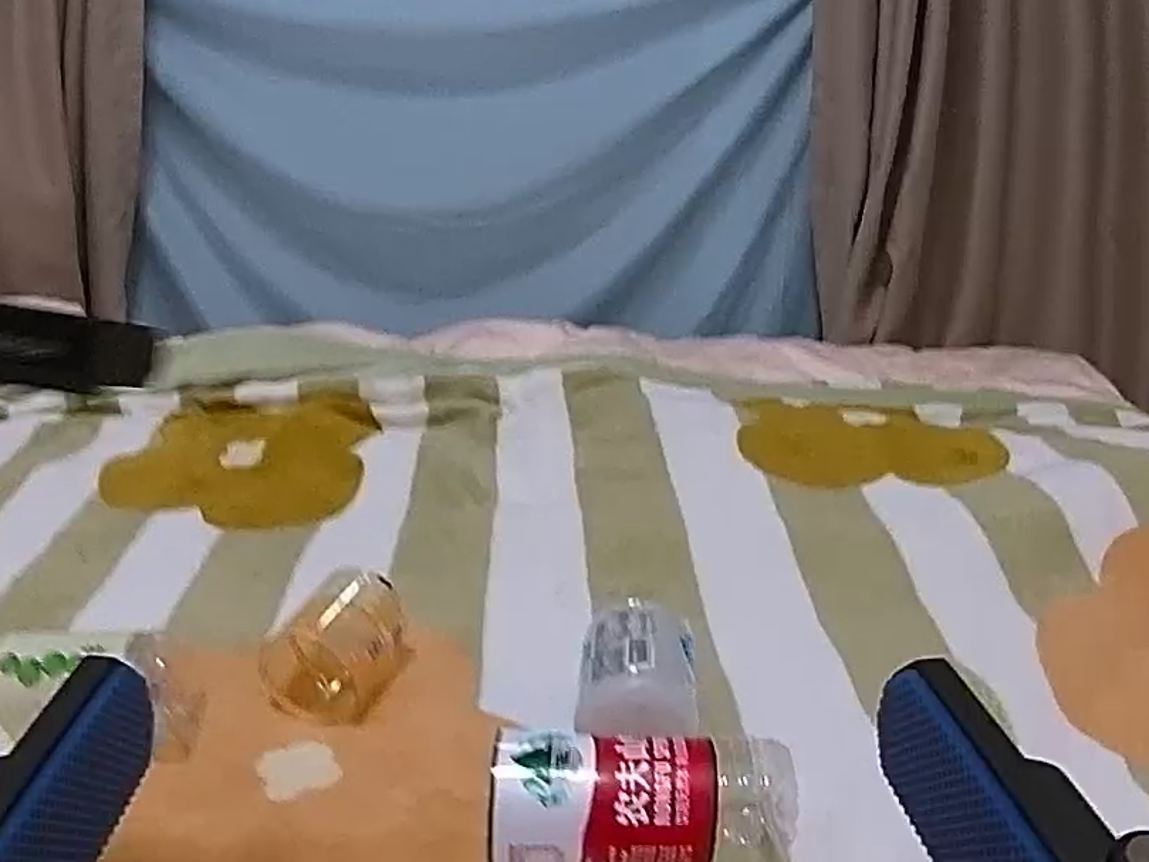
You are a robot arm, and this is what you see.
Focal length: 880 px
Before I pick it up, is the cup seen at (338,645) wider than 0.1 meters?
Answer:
no
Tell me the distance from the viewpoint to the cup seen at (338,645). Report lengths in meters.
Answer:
0.446 meters
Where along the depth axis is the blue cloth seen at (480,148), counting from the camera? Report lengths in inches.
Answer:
49.1 inches
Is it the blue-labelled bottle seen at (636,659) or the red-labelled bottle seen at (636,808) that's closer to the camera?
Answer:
the red-labelled bottle
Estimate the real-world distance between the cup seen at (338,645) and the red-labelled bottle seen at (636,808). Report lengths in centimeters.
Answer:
19.7 centimeters
